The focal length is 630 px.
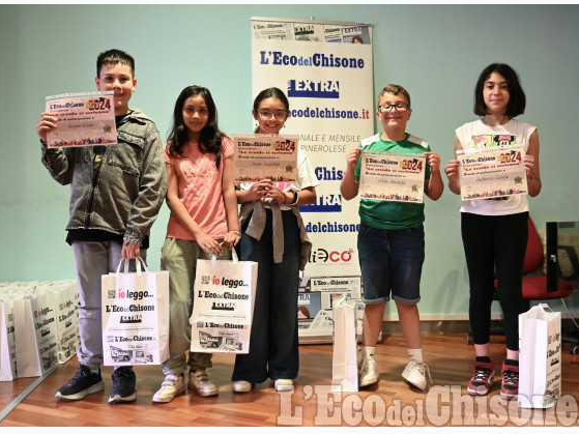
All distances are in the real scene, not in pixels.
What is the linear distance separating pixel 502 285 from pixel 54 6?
3409mm

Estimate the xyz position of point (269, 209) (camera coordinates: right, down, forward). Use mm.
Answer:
(-93, -34, 2993)

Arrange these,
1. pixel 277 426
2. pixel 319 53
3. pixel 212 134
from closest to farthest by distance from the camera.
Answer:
pixel 277 426, pixel 212 134, pixel 319 53

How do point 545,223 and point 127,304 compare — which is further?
point 545,223

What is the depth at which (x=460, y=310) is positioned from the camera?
4.57m

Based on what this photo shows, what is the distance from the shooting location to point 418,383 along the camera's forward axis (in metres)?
2.98

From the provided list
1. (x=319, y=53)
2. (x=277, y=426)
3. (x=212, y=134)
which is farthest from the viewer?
(x=319, y=53)

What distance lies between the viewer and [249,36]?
4.38m

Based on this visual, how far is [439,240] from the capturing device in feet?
15.0

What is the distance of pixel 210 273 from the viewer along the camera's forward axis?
2.81 meters

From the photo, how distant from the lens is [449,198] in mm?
4557

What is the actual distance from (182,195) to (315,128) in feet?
5.20

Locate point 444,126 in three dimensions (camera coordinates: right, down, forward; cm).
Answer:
(112, -65, 452)

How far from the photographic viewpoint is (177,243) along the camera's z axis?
2.94 metres

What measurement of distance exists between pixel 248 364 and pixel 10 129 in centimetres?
250

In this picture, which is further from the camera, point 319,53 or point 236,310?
point 319,53

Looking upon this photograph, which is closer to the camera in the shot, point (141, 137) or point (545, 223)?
point (141, 137)

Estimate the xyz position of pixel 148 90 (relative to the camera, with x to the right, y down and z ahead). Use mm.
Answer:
(-973, -873, 4359)

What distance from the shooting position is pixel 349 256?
4.30 meters

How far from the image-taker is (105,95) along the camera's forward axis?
2.70 meters

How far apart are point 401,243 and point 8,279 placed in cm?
284

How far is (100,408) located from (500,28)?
3.65 m

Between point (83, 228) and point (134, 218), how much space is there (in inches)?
9.5
